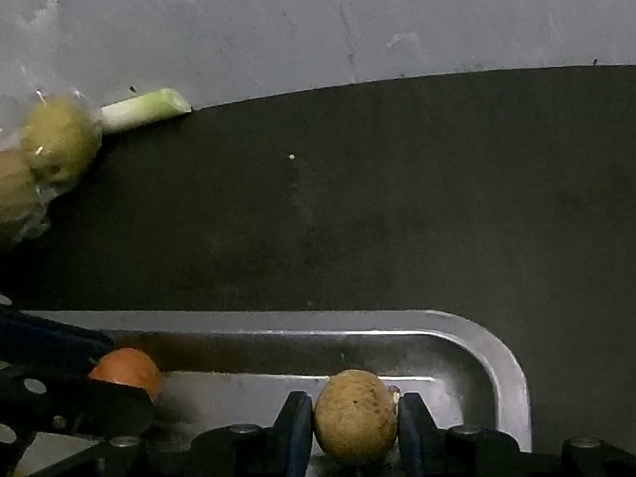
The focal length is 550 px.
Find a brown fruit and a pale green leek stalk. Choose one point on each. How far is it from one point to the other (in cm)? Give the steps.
Brown fruit: at (357, 415), depth: about 13.9 cm
Pale green leek stalk: at (147, 108), depth: about 34.7 cm
Gap in the image plane: about 21.3 cm
Depth gap = 34.7 - 13.9 = 20.8 cm
Total distance = sqrt(gap in the image plane^2 + depth gap^2) = sqrt(21.3^2 + 20.8^2) = 29.8 cm
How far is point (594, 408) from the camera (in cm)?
17.5
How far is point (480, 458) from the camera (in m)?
0.089
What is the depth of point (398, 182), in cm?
26.8
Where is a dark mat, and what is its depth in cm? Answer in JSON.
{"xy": [494, 211], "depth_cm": 24.3}
